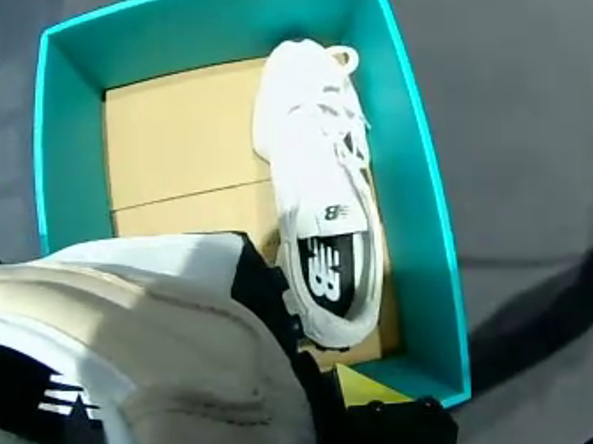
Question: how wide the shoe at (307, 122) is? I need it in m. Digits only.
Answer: 0.077

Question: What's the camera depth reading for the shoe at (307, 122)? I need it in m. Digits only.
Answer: 0.304

